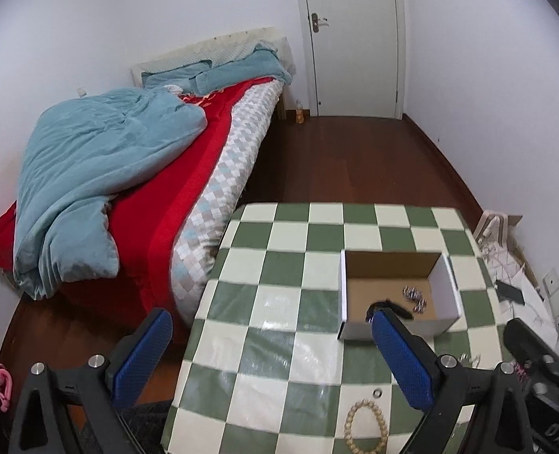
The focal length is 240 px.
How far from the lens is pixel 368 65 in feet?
5.70

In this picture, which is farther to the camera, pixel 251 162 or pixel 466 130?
pixel 466 130

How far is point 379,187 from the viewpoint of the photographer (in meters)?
1.29

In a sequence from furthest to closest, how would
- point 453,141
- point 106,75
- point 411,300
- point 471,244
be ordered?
point 106,75
point 453,141
point 471,244
point 411,300

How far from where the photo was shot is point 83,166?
1.599 feet

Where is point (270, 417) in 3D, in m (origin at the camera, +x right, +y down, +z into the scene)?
(-0.010, 0.255, 0.253)

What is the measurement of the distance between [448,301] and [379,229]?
220mm

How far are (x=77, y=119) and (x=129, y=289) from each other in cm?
77.9

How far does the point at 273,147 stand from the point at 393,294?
5.142ft

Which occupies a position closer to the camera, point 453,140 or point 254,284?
point 254,284

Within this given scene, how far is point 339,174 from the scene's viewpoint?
4.616 feet

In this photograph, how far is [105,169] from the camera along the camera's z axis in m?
0.52

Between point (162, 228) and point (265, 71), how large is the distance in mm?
1654

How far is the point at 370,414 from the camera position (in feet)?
0.79

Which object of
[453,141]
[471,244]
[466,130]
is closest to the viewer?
[471,244]

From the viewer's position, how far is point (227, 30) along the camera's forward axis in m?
1.60

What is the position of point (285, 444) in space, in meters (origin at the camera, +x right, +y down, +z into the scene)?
(0.011, 0.282, 0.223)

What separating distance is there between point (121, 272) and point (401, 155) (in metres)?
1.76

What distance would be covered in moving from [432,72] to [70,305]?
2.75 meters

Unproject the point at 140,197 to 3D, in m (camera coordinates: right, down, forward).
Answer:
(-0.362, -0.081, 0.561)

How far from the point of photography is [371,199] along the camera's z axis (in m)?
1.22

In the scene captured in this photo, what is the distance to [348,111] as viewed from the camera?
2115 millimetres

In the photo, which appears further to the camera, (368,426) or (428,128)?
(428,128)
